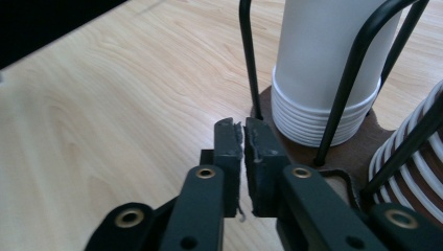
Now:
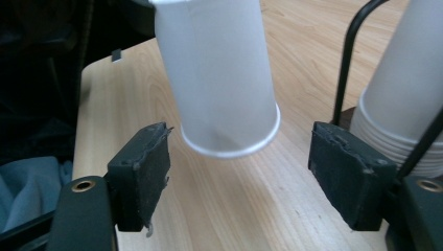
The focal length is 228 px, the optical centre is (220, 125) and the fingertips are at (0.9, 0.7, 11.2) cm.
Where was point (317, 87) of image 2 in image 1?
[234, 71]
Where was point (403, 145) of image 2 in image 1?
[320, 117]
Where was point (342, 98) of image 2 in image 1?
[255, 77]
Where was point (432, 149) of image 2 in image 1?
[344, 114]
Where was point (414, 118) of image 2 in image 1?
[322, 89]
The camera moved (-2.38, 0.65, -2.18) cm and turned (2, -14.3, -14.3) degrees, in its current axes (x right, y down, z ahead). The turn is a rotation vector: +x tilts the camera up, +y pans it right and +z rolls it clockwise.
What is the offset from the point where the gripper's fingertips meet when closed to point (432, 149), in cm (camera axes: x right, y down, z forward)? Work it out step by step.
In image 1: (344, 114)
Lens distortion: small
Corrected for the turn = (344, 114) rotated by (-2, 14.3, 14.3) degrees = (429, 166)
Shift in y = 166 − 149 = 17 px
Pixels from centre = 166 − 125 = 41 px
Depth = (focal length × move down − pixels from centre × move ahead) / shift = (228 × 0.65 − 41 × (-2.18)) / 17 = (148.2 − (-89.38)) / 17 = 237.58 / 17 = 14.0 cm
Right of the camera = (x − centre x) × depth / focal length = (432 − 220) × 14.0 / 228 = 13.0 cm
Down from the camera = (y − centre y) × depth / focal length = (149 − 125) × 14.0 / 228 = 1.5 cm
Offset = (right, down, depth) − fingertips = (13.0, 1.5, 14.0) − (0.9, 0.7, 11.2) = (12.1, 0.8, 2.8) cm
Would closing now pinch that exact spot? no
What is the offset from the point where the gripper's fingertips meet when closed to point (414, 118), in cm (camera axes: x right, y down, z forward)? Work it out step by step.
In image 1: (322, 89)
Lens distortion: small
Corrected for the turn = (322, 89) rotated by (-2, 14.3, 14.3) degrees = (406, 130)
Shift in y = 130 − 118 = 12 px
Pixels from centre = 130 − 125 = 5 px
Depth = (focal length × move down − pixels from centre × move ahead) / shift = (228 × 0.65 − 5 × (-2.18)) / 12 = (148.2 − (-10.9)) / 12 = 159.1 / 12 = 13.3 cm
Right of the camera = (x − centre x) × depth / focal length = (414 − 220) × 13.3 / 228 = 11.3 cm
Down from the camera = (y − centre y) × depth / focal length = (118 − 125) × 13.3 / 228 = -0.4 cm
Offset = (right, down, depth) − fingertips = (11.3, -0.4, 13.3) − (0.9, 0.7, 11.2) = (10.4, -1.1, 2.1) cm
Would closing now pinch that exact spot? no
